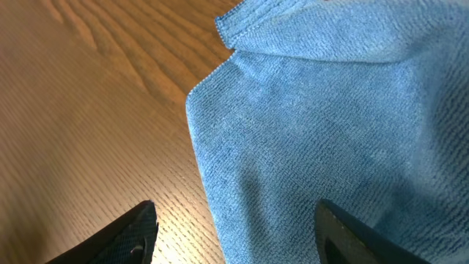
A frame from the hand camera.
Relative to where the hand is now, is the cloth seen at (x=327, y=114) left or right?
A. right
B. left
A
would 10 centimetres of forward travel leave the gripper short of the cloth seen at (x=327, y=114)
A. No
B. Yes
A
